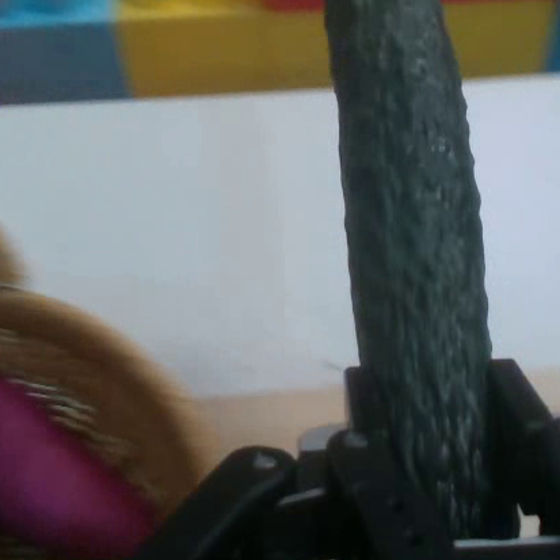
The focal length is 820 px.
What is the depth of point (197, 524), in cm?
11.9
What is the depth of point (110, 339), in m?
0.337
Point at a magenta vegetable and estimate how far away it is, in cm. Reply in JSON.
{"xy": [26, 457], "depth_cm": 32.6}
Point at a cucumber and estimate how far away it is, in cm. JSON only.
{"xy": [410, 261], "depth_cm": 15.7}
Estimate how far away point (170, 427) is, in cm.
32.4
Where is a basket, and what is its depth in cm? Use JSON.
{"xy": [54, 345], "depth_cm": 35.0}
